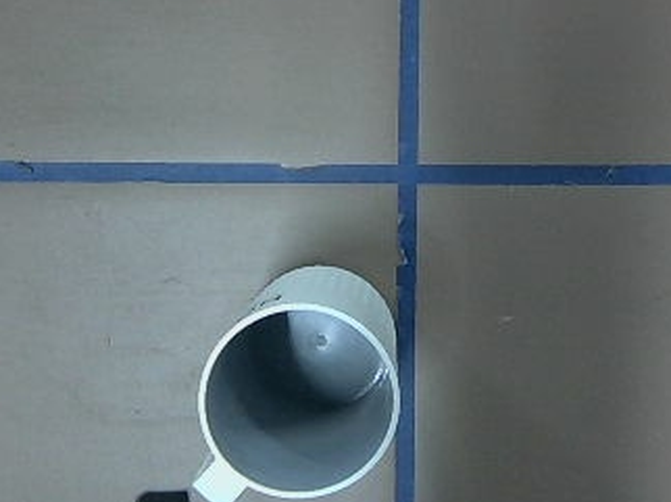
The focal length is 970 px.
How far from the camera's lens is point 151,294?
1.646 ft

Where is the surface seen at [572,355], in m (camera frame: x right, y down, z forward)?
(0.121, 0.053, 0.491)

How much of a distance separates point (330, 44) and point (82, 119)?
12.9cm

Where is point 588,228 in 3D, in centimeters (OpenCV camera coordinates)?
(12.7, -1.1, 47.9)

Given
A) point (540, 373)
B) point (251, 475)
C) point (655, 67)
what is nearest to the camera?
point (251, 475)

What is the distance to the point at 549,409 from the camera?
49.8 centimetres

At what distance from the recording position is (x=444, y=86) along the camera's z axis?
471 mm

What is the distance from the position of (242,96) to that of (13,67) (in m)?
0.114

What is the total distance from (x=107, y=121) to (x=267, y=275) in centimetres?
11.1

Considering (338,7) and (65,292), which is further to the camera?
(65,292)

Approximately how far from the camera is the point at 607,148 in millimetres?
471

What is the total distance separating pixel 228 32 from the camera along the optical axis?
0.473 m

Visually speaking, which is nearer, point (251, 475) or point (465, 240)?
point (251, 475)

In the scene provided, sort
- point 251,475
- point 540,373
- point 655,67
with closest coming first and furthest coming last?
point 251,475 → point 655,67 → point 540,373

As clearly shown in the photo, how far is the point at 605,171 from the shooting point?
47.3 cm

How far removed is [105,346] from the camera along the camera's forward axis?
508 millimetres

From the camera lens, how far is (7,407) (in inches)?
20.39

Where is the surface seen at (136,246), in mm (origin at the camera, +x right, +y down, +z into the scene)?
(-100, -3, 497)

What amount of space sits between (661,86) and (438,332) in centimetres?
16.6

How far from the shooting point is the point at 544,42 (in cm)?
46.3

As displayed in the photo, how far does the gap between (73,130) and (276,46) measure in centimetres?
10.9

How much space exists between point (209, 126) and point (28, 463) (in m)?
0.200
